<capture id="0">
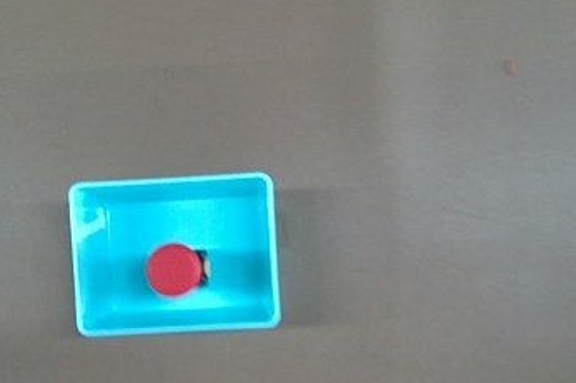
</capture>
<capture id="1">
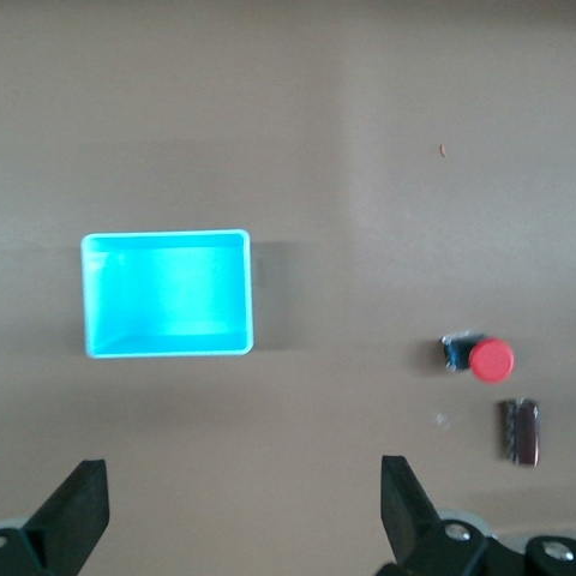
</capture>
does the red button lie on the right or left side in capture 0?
left

